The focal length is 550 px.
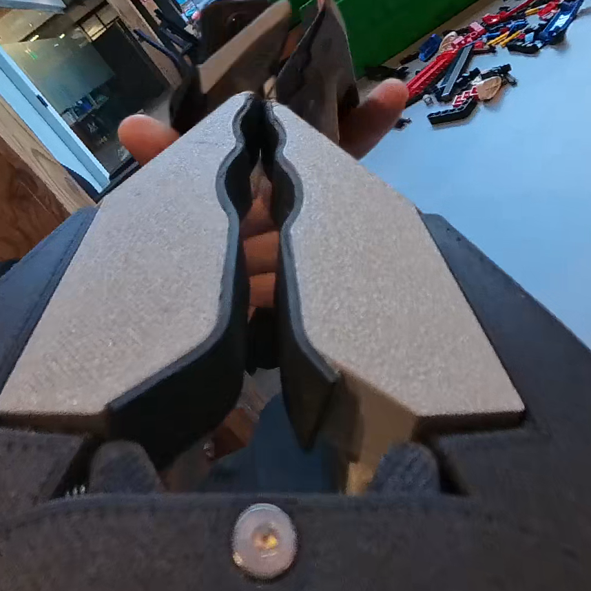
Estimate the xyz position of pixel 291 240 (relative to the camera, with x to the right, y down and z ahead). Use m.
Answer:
(-0.001, -0.011, 0.091)

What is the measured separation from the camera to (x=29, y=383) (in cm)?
7.0

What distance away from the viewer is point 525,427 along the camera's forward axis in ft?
0.233

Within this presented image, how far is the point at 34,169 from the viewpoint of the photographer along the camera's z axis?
37.64 inches

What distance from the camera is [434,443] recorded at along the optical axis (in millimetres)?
70

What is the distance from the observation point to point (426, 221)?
0.095 m

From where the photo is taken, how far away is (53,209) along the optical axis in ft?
3.205

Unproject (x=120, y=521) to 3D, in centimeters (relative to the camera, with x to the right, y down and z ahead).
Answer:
(-1.6, 1.9, 5.7)

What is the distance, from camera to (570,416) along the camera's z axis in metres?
0.072

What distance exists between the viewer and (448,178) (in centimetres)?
40.1

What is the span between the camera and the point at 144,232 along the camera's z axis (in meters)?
0.090
